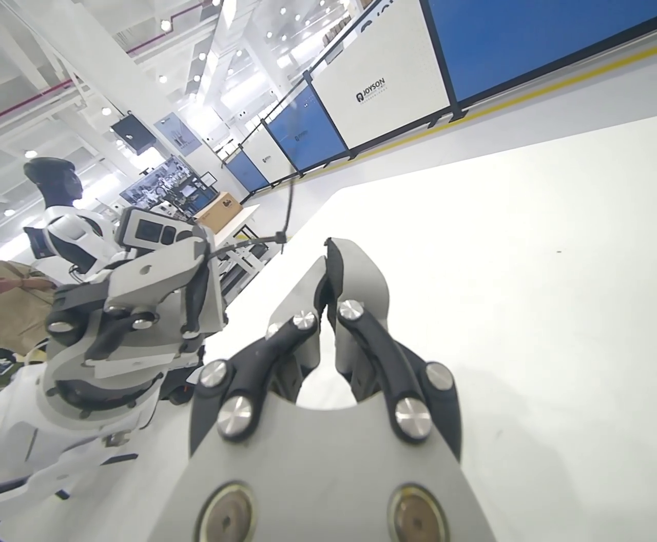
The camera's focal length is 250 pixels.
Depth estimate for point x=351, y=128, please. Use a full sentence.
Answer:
The distance from the camera to point x=351, y=128 is 2.747 m.
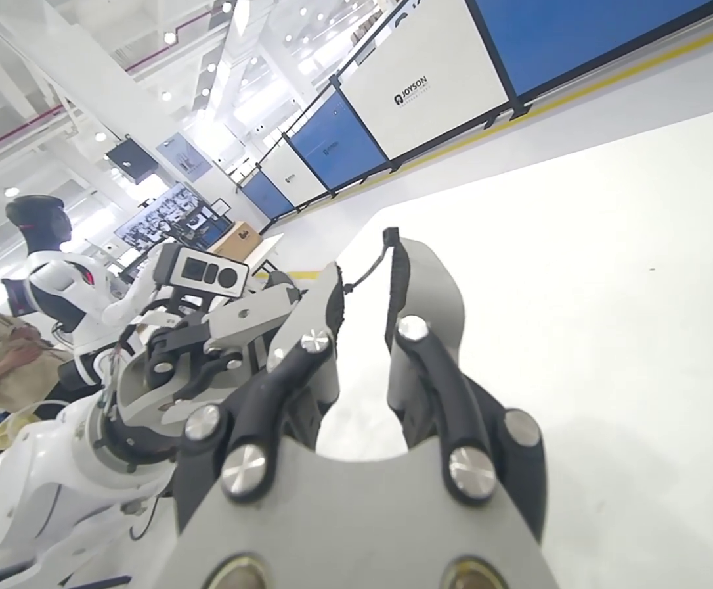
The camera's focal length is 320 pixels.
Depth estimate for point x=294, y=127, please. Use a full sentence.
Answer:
The distance from the camera to point x=294, y=127 is 3.316 m.
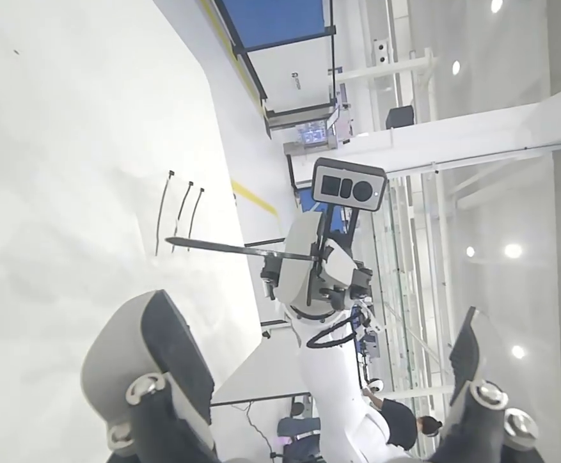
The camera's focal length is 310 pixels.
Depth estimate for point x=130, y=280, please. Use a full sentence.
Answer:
The distance from the camera to point x=130, y=280 is 0.323 m.
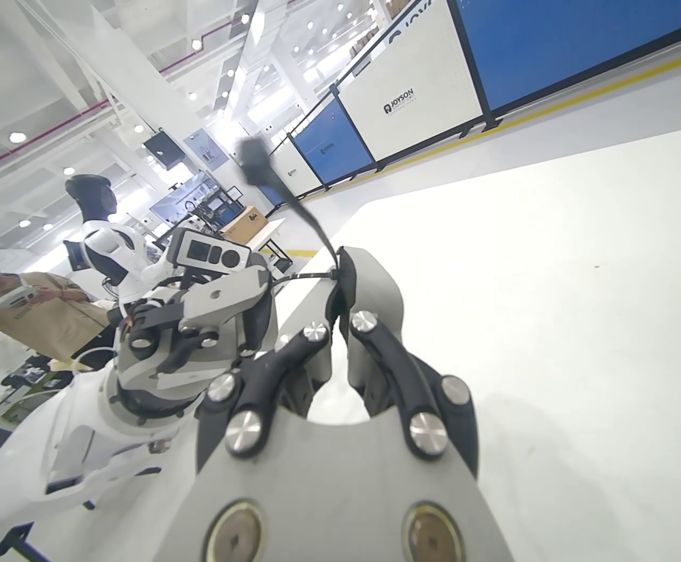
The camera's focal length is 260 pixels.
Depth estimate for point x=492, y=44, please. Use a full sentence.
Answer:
The distance from the camera to point x=492, y=44 is 1.714 m.
